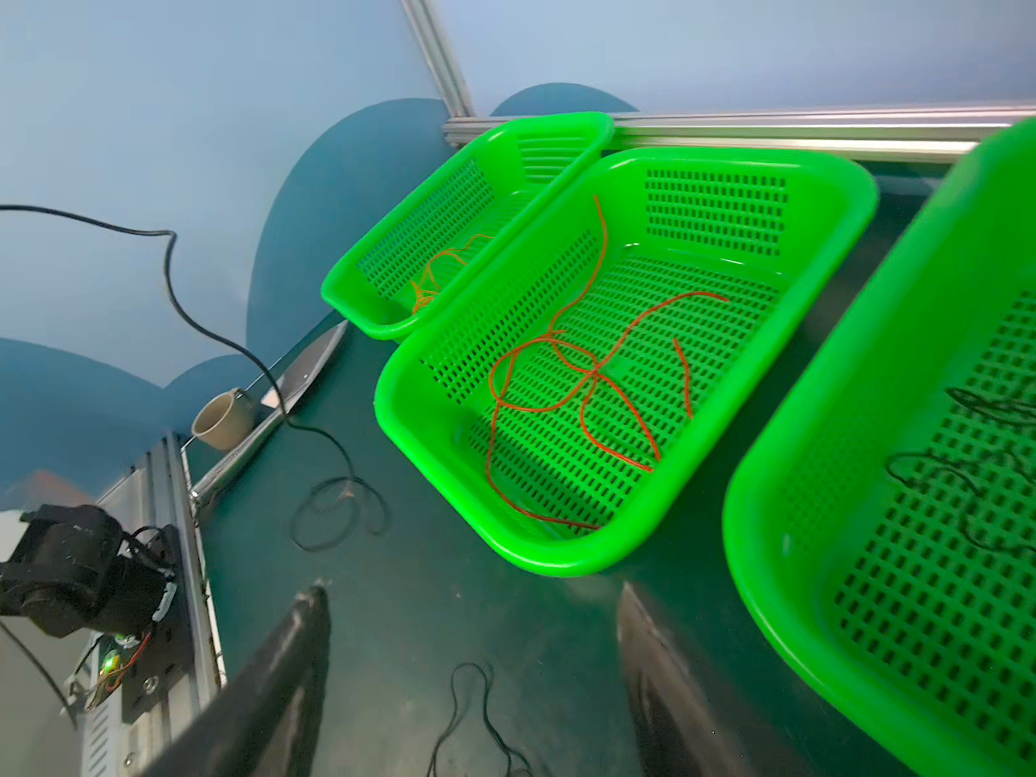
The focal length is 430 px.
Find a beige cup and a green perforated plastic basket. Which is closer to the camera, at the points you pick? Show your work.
Beige cup: at (225, 419), depth ≈ 59.0 cm
Green perforated plastic basket: at (743, 225), depth ≈ 40.6 cm
Comparison: 40.6 < 59.0
Closer to the camera: green perforated plastic basket
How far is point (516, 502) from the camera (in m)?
0.38
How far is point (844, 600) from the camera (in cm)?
24.8
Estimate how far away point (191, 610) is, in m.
0.46
